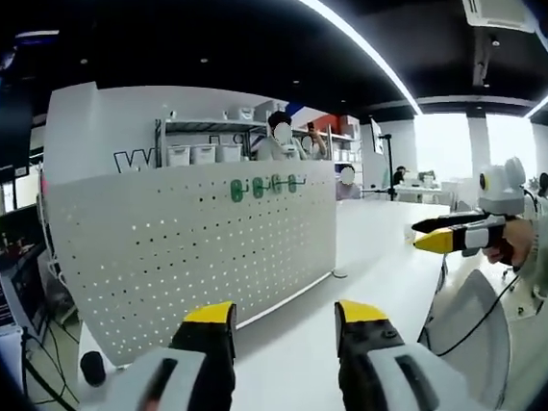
Measured in 3D, the distance from the spot at x=432, y=121 to the spot at x=449, y=190 is 10.1 feet.
Measured in 3D, the distance from the spot at x=378, y=262 to the spot at x=433, y=121 is 19.1 feet.
Measured in 3D, the distance from the spot at x=269, y=177 to the spot at x=315, y=277 is 1.1 feet.
